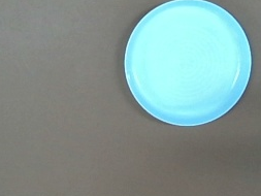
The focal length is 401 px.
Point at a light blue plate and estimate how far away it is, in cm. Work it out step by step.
Location: (188, 62)
Edges: (142, 107), (233, 16)
Apparent span = sqrt((233 - 142)^2 + (107 - 16)^2) = 129 px
Real span: about 18.8 cm
Distance = focal length * real span / apparent span = 401 * 18.8 / 129 = 58.4 cm
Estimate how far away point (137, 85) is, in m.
0.595
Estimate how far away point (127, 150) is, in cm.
61.7
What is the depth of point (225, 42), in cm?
59.6
